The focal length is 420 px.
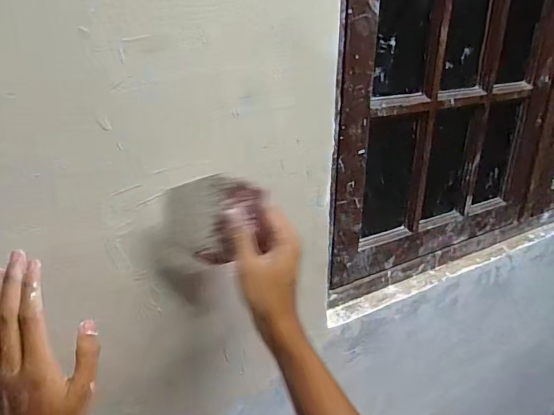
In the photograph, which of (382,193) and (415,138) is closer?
(415,138)

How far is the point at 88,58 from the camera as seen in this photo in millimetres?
356

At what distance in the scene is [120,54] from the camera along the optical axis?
0.365 meters

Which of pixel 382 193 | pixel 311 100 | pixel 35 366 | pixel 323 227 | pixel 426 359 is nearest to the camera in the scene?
pixel 35 366

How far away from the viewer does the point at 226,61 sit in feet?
1.363

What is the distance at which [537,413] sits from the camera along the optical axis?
1.401 m

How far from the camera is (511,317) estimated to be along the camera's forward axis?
37.40 inches

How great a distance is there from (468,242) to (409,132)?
29.6cm

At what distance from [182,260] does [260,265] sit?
0.120m

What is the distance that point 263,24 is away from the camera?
425 mm

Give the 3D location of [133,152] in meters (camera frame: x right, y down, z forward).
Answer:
(-0.136, -0.052, 0.400)

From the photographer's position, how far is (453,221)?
30.32 inches

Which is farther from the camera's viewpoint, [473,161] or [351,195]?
[473,161]

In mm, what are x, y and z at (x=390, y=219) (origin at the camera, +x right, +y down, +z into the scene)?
(195, 20, 722)

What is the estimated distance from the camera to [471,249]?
0.834 m

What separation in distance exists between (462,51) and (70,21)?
569 mm

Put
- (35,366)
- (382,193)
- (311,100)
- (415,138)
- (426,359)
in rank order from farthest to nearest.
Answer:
(426,359)
(382,193)
(415,138)
(311,100)
(35,366)

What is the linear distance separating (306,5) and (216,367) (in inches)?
17.73

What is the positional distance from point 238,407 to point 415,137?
48.1 centimetres

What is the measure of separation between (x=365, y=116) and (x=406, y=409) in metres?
0.660

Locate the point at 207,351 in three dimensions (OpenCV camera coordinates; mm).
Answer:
(-88, 183, 535)

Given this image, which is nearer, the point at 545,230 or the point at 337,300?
the point at 337,300

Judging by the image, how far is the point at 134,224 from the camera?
0.424m
